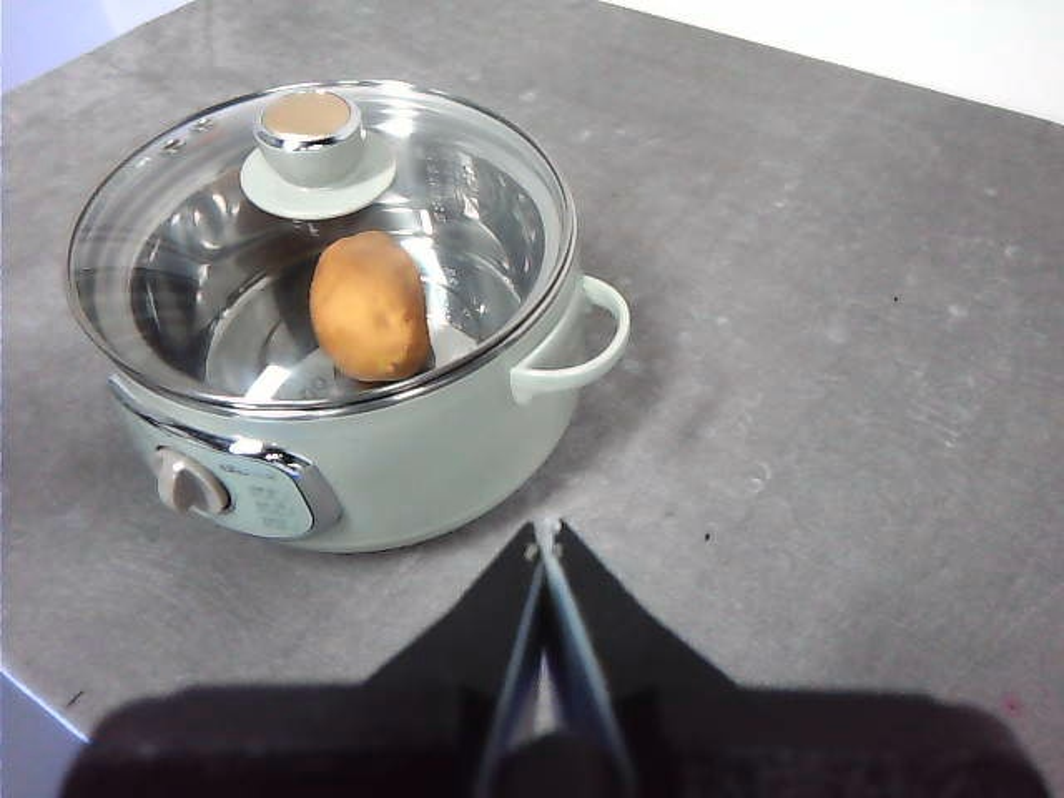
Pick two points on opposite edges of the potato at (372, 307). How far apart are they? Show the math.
True span ≈ 5.9 cm
Opposite edges: (312, 315), (424, 301)
Apparent span = √((424 - 312)² + (315 - 301)²) = 113 px
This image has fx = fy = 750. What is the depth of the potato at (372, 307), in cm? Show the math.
Distance from the camera = focal length × true span / apparent span = 750 × 5.9 / 113 = 39.2 cm
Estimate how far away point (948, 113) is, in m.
0.665
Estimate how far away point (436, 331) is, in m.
0.472
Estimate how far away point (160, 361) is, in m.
0.334
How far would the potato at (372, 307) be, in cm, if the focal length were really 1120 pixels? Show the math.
Distance from the camera = focal length × true span / apparent span = 1120 × 5.9 / 113 = 58.5 cm
